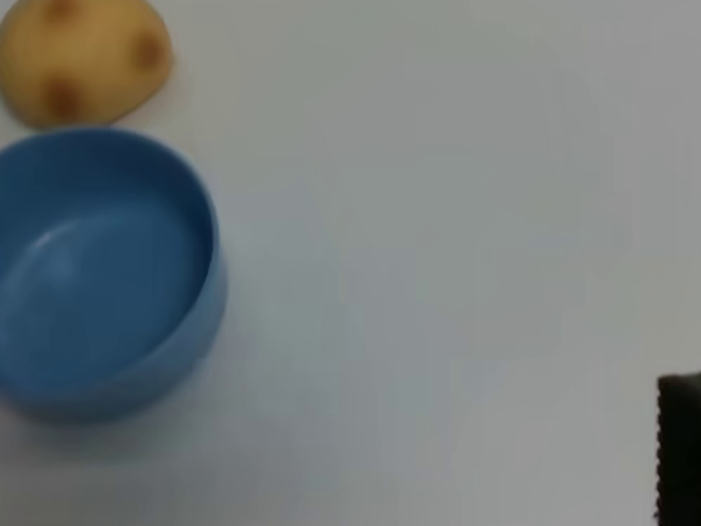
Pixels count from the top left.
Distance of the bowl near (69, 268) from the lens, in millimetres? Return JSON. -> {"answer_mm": 458}
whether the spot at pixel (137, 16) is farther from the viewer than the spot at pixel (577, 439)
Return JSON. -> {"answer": true}
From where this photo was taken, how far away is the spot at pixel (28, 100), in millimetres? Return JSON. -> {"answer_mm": 477}
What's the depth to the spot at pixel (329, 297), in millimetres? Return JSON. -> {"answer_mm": 449}
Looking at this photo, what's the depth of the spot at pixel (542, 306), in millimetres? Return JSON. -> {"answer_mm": 437}
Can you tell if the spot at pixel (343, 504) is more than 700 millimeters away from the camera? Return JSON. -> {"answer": false}
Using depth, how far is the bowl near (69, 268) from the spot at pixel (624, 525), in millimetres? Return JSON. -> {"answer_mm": 247}
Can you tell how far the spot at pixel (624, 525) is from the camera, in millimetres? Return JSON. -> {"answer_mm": 393}
